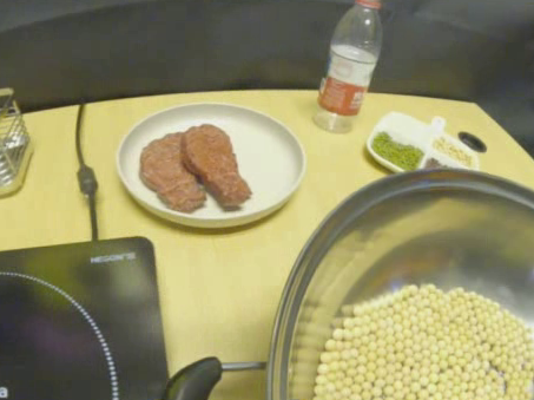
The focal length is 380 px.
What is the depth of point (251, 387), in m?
0.264
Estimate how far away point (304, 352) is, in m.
0.171
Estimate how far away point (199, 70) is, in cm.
51.5
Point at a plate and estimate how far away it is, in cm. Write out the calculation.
Position in the image: (267, 148)
Edge pixels: (117, 165), (305, 165)
Size in the image = 305 - 117 = 188 px
True size: about 21.5 cm
Depth = focal length * true size / size in the image = 380 * 21.5 / 188 = 43.5 cm
